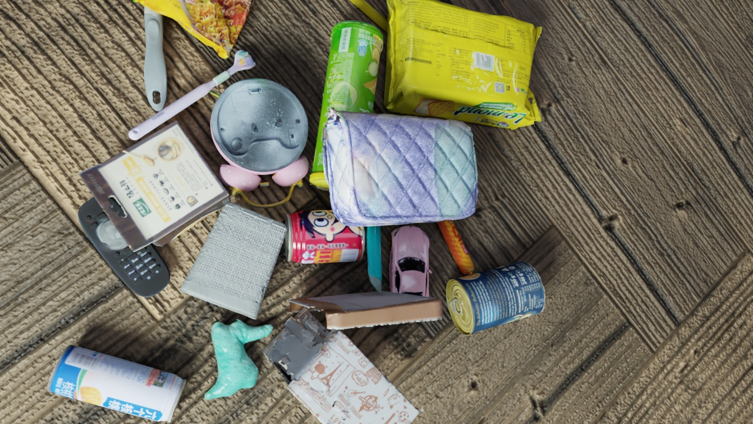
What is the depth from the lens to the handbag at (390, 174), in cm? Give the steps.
Opposite edges: (323, 167), (477, 167)
Physical span parallel to the image plane ≈ 18.7 cm
Span in pixels = 477 - 323 = 154 px
Focal length ≈ 540 px
Distance from the camera = focal length * physical span / span in pixels = 540 * 18.7 / 154 = 65.6 cm
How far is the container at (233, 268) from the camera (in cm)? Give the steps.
Opposite edges: (252, 210), (217, 305)
Physical span parallel to the image plane ≈ 12.1 cm
Span in pixels = sqrt((252 - 217)^2 + (305 - 210)^2) = 101 px
Distance from the camera = focal length * physical span / span in pixels = 540 * 12.1 / 101 = 64.7 cm
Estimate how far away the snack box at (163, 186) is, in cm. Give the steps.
Opposite edges: (108, 217), (201, 156)
Physical span parallel to the image plane ≈ 13.3 cm
Span in pixels = sqrt((201 - 108)^2 + (217 - 156)^2) = 111 px
Distance from the camera = focal length * physical span / span in pixels = 540 * 13.3 / 111 = 64.7 cm
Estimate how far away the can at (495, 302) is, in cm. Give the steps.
Opposite edges: (448, 310), (542, 282)
Physical span parallel to the image plane ≈ 13.1 cm
Span in pixels = sqrt((542 - 448)^2 + (310 - 282)^2) = 98 px
Distance from the camera = focal length * physical span / span in pixels = 540 * 13.1 / 98 = 72.2 cm
